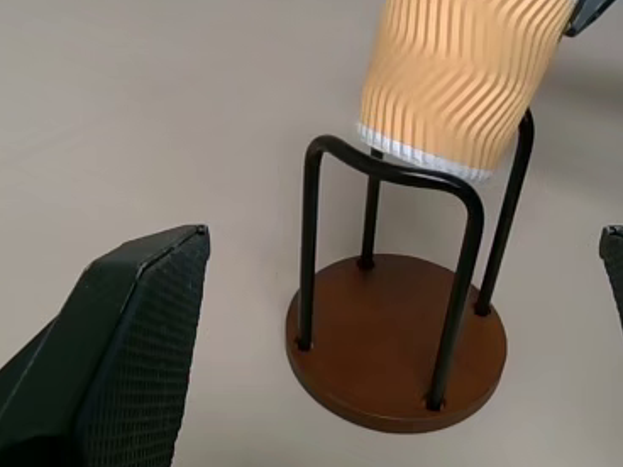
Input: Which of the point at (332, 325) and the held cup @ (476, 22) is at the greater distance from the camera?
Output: point at (332, 325)
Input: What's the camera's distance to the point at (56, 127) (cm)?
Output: 44.1
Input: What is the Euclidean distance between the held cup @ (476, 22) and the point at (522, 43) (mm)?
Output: 17
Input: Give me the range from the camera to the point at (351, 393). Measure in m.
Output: 0.272
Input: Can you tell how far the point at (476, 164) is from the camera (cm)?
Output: 23.3
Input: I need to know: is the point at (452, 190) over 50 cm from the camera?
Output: no
